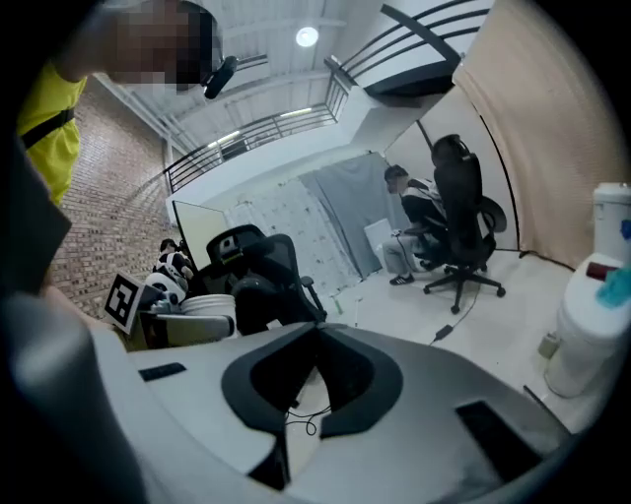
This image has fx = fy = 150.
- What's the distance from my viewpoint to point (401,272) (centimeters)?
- I'd say 141.2 centimeters.
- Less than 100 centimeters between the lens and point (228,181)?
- no
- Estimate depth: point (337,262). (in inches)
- About 80.7 inches from the camera.
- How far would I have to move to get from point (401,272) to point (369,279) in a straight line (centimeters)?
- ~65.8 centimeters
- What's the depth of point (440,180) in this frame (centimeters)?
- 62.3 centimeters, roughly.
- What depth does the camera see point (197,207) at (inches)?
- 53.3 inches, roughly.
